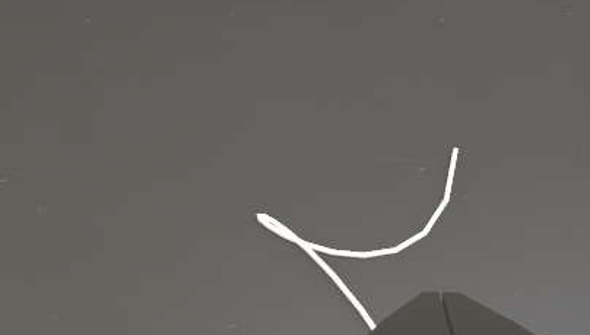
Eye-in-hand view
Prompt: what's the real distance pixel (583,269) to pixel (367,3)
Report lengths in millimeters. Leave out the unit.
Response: 278

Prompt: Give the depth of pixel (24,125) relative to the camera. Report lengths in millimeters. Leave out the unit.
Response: 556

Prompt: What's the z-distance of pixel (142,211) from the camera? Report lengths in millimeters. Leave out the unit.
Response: 512

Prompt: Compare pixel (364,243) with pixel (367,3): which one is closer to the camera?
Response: pixel (364,243)

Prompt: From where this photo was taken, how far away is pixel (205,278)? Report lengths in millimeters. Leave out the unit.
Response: 481

